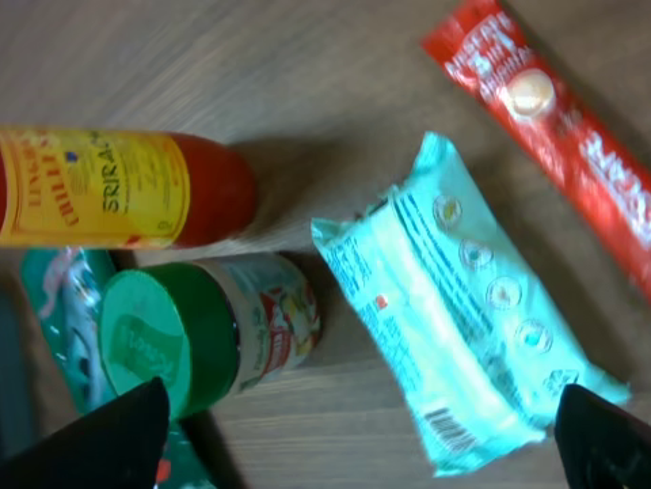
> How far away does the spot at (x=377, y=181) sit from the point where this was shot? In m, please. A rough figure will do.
0.21
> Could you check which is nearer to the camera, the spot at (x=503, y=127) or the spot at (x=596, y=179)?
spot at (x=596, y=179)
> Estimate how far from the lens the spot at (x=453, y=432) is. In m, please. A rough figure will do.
0.16
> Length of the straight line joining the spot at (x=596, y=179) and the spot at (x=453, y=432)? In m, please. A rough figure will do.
0.11
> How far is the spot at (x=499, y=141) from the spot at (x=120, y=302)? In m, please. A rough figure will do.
0.17
